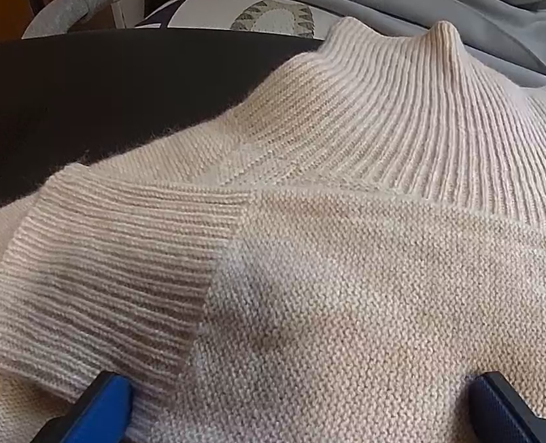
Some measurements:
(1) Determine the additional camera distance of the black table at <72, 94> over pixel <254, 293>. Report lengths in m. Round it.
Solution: 0.13 meters
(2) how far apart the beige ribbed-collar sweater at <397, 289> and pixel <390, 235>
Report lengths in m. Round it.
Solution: 0.02 meters
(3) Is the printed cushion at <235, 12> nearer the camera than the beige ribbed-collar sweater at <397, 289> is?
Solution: no
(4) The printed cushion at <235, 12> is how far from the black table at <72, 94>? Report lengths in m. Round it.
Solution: 0.34 meters
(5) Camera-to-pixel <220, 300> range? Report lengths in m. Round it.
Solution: 0.12 meters
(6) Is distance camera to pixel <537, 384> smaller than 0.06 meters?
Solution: no
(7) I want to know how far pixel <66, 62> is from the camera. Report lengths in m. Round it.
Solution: 0.28 meters
